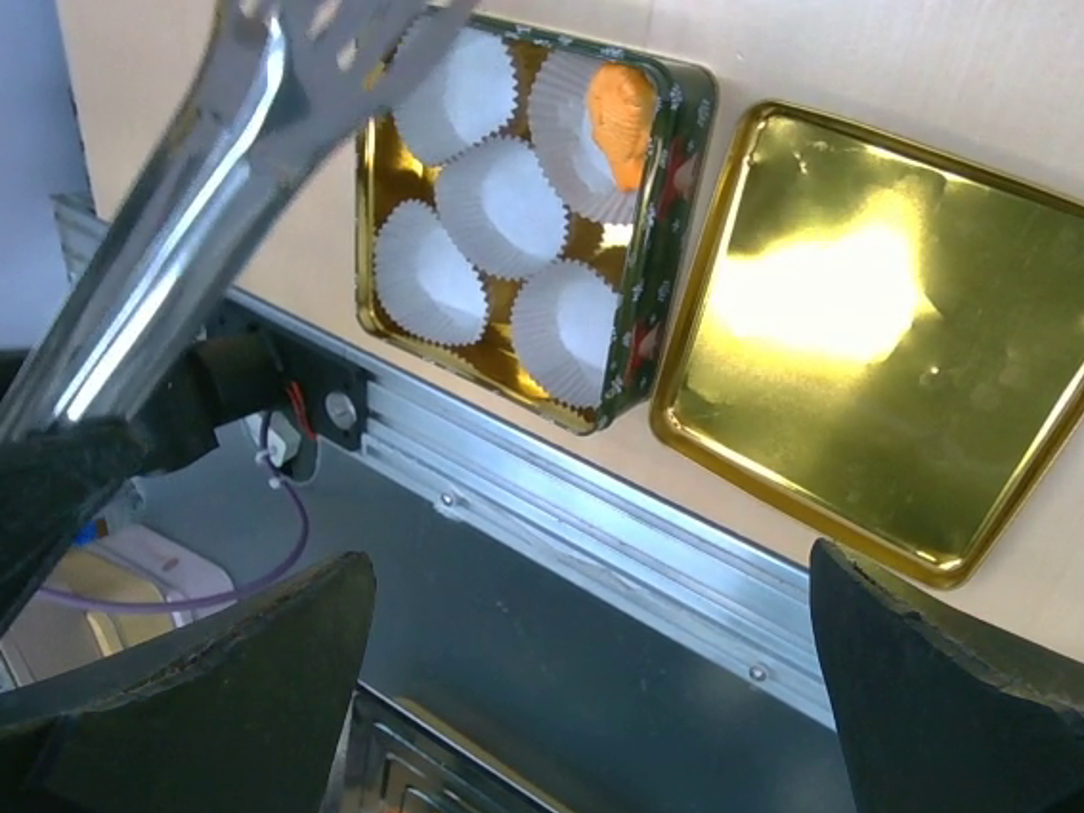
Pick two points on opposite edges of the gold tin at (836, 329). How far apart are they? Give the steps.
Actual size ≈ 17.8 cm
Edge pixels: (692, 274), (1076, 421)
Size in the image = √((1076 - 692)² + (421 - 274)²) = 411 px
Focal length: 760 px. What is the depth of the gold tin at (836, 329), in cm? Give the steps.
Depth = focal length × actual size / size in the image = 760 × 17.8 / 411 = 32.9 cm
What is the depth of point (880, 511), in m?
0.363
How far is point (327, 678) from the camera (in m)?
0.124
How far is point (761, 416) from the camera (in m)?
0.378
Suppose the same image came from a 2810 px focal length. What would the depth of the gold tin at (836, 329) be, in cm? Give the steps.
Depth = focal length × actual size / size in the image = 2810 × 17.8 / 411 = 121.7 cm
